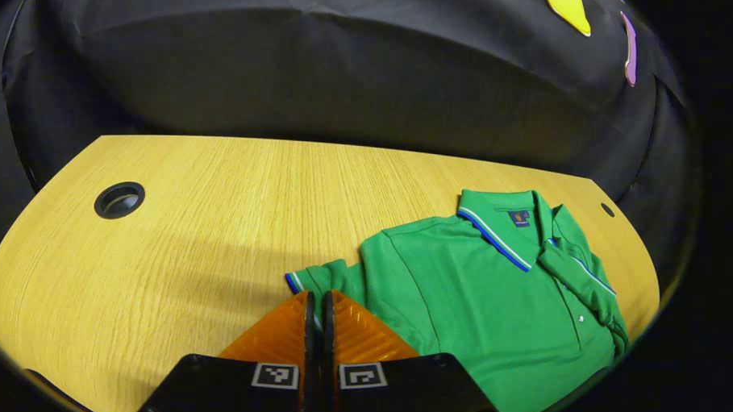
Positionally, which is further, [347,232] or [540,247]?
[540,247]

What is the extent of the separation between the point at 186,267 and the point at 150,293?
3.3 centimetres

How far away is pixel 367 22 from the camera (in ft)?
0.674

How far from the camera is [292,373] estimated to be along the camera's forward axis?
0.064 meters

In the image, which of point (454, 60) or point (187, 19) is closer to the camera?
point (187, 19)

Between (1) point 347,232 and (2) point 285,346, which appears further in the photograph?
(1) point 347,232

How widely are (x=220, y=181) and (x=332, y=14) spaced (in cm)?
22.5

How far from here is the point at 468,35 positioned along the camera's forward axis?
22.9 cm

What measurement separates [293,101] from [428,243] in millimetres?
223

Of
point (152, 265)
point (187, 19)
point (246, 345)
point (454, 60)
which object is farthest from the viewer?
point (454, 60)

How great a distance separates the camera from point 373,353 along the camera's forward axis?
86mm

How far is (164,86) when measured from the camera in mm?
201

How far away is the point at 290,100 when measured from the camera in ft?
0.857

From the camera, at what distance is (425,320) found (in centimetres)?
15.4

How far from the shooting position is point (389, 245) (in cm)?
19.6

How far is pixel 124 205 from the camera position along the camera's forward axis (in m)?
0.147

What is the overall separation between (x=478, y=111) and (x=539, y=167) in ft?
0.772

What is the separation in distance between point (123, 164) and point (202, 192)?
0.119m

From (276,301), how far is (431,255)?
0.405 feet

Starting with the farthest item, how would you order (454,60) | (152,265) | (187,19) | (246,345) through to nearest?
(454,60), (187,19), (152,265), (246,345)

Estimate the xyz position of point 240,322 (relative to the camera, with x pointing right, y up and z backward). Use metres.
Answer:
(-0.067, -0.077, -0.120)

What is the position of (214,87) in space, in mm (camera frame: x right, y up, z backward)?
(-166, 152, -224)

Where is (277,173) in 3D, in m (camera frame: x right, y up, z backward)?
(-0.084, 0.035, -0.234)
